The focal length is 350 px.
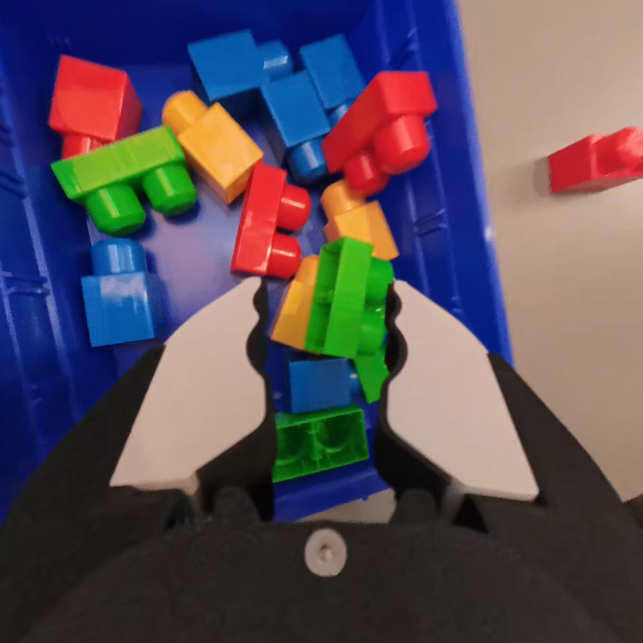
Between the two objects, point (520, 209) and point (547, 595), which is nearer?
point (547, 595)

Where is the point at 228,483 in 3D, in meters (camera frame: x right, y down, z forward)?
(-0.018, 0.031, 0.069)

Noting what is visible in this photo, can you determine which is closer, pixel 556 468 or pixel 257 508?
pixel 556 468

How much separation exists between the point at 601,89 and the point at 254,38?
29.9 centimetres

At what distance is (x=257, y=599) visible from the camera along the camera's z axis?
0.046 meters

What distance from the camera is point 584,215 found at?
0.975ft

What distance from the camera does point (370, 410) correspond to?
25.9 centimetres

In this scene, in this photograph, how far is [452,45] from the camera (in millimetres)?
155

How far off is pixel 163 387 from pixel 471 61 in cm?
32.7

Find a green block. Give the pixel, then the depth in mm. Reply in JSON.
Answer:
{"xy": [341, 298], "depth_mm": 185}

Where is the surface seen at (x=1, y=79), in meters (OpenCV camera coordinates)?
(-0.145, -0.110, 0.160)

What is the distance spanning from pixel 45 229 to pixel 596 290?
0.397m

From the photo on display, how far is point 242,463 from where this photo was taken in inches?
2.74

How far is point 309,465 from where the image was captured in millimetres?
215

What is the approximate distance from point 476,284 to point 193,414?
148 millimetres

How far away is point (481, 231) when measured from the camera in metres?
0.163

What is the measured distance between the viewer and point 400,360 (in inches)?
3.68

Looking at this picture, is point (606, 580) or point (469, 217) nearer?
point (606, 580)
